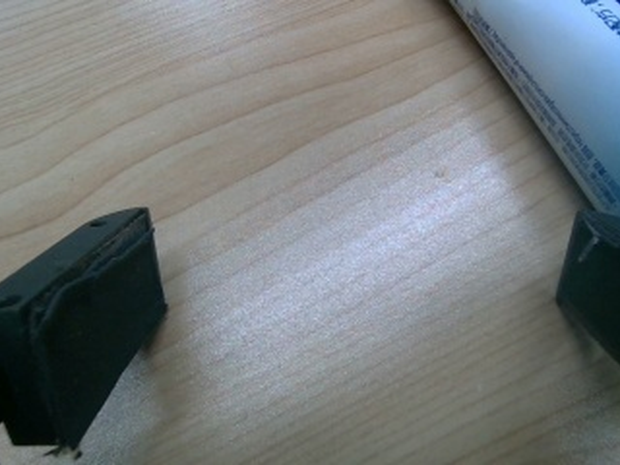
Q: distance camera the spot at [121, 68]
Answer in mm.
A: It's about 129 mm away.
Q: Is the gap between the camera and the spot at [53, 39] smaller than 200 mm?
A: yes
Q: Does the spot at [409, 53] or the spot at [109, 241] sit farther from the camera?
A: The spot at [409, 53] is deeper.
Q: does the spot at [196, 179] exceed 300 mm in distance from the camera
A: no
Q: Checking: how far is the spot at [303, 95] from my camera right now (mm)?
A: I'd estimate 123 mm.
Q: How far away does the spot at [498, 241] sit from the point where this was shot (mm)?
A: Somewhere near 104 mm.
